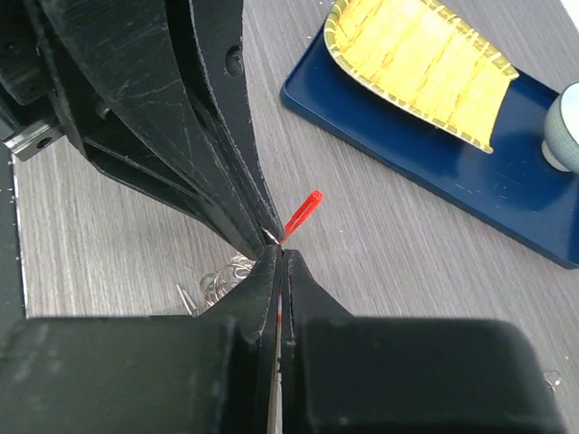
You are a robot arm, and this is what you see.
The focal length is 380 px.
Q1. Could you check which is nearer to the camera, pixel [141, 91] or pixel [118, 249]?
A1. pixel [141, 91]

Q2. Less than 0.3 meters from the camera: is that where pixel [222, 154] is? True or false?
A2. true

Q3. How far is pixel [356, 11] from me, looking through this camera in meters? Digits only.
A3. 0.398

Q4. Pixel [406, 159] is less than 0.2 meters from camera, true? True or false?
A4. false

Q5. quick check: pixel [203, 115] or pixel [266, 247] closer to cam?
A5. pixel [203, 115]

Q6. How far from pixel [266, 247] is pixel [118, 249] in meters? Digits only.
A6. 0.187

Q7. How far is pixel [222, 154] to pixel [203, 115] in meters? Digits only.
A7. 0.014

